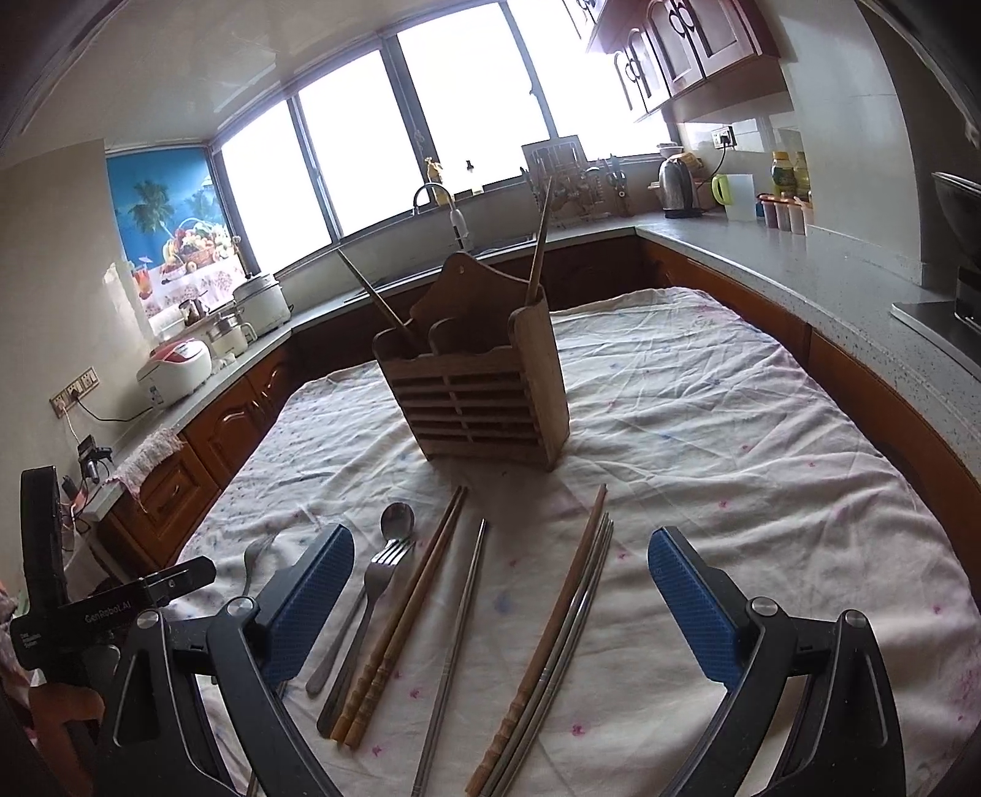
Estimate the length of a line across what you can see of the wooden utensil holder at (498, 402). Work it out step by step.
Actual span ~ 15.4 cm
Opposite edges: (405, 417), (561, 374)
Span in the image = sqrt((561 - 405)**2 + (417 - 374)**2) = 162 px
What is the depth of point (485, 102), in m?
1.44
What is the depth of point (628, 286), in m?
1.22
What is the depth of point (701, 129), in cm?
115.2
